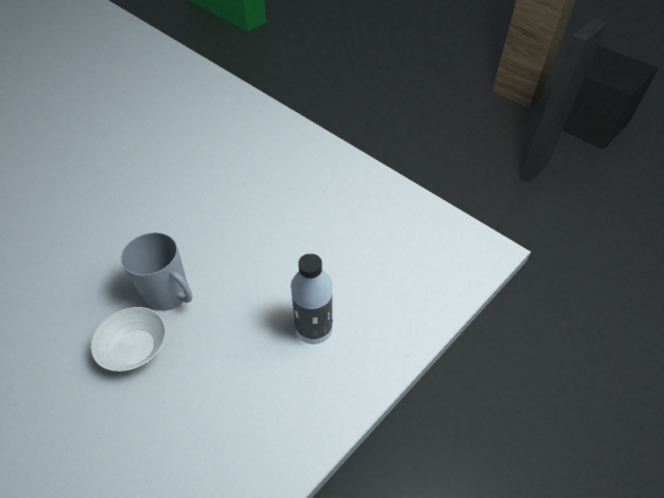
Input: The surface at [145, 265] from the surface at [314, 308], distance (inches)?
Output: about 12 in
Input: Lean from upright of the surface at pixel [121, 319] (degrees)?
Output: about 39°
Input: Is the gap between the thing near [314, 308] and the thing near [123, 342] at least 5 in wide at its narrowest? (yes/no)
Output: yes
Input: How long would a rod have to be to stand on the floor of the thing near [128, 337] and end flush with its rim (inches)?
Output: about 1 in
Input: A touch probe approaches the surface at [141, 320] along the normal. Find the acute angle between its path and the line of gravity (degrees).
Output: about 48°
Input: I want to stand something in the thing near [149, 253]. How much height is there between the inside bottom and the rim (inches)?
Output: about 4 in
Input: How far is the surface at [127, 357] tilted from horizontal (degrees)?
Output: about 1°
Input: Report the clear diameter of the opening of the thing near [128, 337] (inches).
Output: about 4 in
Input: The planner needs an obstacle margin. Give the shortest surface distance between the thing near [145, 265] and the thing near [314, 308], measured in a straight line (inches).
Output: about 6 in
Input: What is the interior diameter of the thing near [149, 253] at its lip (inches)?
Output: about 3 in
